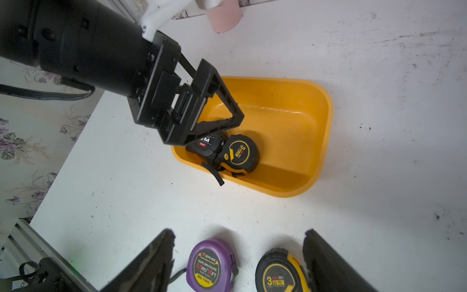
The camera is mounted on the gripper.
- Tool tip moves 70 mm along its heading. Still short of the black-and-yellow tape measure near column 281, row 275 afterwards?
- No.
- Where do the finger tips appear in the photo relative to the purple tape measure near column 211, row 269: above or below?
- Above.
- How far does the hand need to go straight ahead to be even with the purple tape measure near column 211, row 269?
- 6.7 cm.
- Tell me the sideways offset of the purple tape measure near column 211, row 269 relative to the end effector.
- 3.3 cm to the left.
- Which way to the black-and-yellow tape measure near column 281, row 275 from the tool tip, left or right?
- Right.
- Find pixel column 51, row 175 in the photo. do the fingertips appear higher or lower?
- Lower.
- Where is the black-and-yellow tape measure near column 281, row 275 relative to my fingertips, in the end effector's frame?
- 5.4 cm to the right / 12.8 cm down / 4.7 cm forward.
